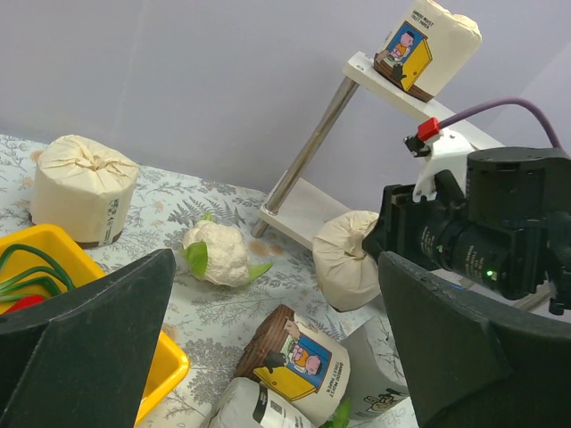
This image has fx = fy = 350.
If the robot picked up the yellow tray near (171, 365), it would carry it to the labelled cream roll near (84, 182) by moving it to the left in the frame.
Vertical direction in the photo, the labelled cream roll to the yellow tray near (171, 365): down.
